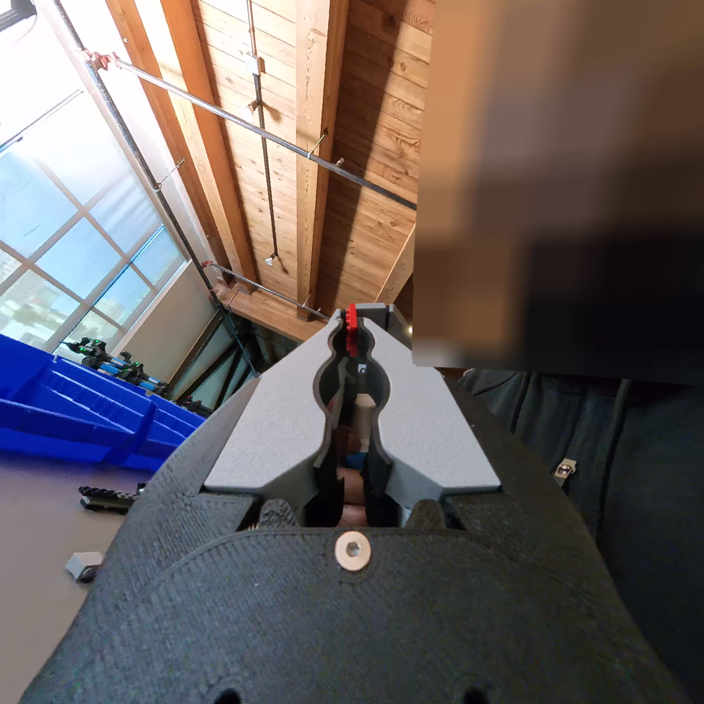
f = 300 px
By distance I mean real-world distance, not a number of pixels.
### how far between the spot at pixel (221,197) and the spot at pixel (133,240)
The segment joining the spot at pixel (221,197) and the spot at pixel (133,240) has a length of 1.17 m.

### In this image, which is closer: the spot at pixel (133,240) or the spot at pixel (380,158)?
Of the spot at pixel (133,240) and the spot at pixel (380,158), the lower depth value goes to the spot at pixel (380,158).

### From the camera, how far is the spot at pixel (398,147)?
In this image, the depth of the spot at pixel (398,147) is roughly 2.50 m.

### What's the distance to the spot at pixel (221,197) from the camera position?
The z-distance from the camera to the spot at pixel (221,197) is 3.57 m.

